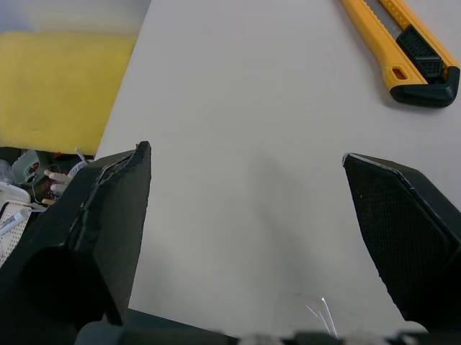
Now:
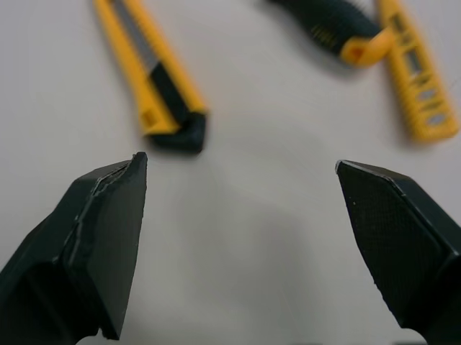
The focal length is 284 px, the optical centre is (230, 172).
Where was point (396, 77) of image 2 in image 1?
out of view
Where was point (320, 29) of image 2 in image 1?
out of view
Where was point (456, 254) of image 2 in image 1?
on the gripper
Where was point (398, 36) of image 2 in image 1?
out of view
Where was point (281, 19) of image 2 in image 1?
out of view
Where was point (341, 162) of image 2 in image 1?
on the gripper
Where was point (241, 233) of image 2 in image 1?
out of view
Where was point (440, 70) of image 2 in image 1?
out of view
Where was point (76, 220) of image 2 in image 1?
on the gripper
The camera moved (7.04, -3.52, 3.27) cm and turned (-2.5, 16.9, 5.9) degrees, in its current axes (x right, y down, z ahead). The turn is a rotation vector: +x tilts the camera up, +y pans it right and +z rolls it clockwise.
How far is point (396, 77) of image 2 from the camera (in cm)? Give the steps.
In image 1: out of view, so can't triangulate
Depth ≈ 15.4 cm
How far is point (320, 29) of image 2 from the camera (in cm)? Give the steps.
In image 1: out of view, so can't triangulate
Depth ≈ 16.7 cm
